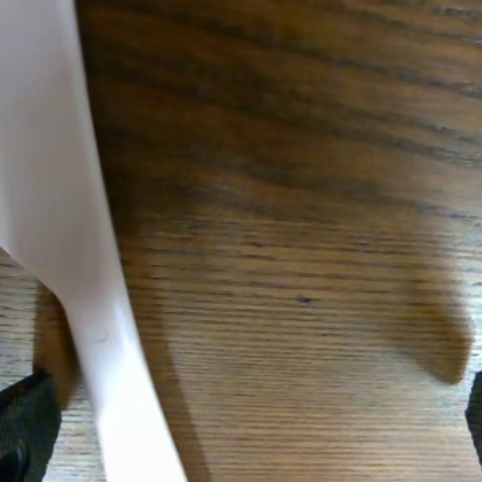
where's the white plastic knife from the tool tip, lateral vertical and depth
a. right 0.037 metres, down 0.070 metres, back 0.002 metres
b. right 0.037 metres, up 0.070 metres, back 0.002 metres
c. left 0.037 metres, down 0.070 metres, back 0.002 metres
d. left 0.037 metres, up 0.070 metres, back 0.002 metres
d
